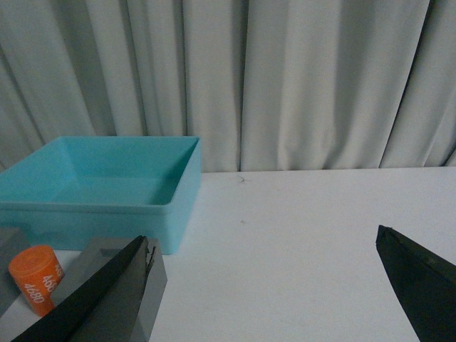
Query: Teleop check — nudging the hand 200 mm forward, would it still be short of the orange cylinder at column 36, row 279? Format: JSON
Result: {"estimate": false}
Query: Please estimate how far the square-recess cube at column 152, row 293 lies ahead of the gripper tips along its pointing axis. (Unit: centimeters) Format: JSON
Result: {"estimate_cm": 14.8}
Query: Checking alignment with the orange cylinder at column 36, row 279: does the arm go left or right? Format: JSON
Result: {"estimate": "left"}
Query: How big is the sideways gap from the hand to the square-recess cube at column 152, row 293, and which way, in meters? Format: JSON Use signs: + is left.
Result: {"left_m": 0.100}
